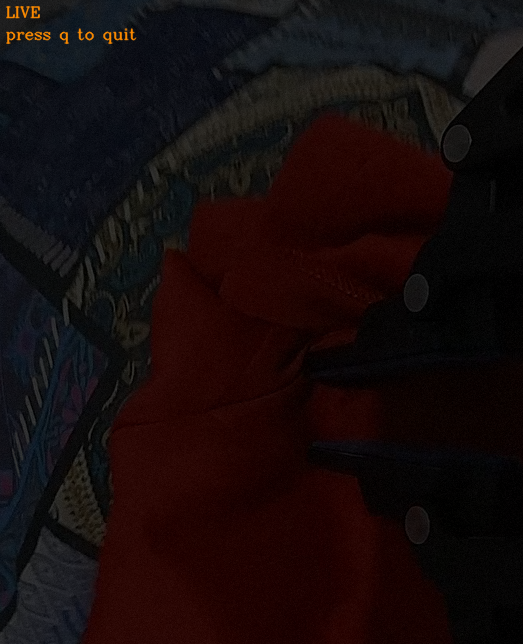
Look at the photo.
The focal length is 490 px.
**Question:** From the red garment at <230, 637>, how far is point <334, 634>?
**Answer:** 2.9 centimeters or so.

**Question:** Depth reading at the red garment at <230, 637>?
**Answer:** Depth: 10.5 centimeters.

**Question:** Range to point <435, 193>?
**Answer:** I'd say 11.4 centimeters.

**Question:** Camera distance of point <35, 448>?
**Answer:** I'd say 19.6 centimeters.

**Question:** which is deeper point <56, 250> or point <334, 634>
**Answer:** Point <56, 250> is deeper.

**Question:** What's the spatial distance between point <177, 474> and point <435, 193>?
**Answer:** 9.2 centimeters or so.

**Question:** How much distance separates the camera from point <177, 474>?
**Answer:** Somewhere near 10.9 centimeters.

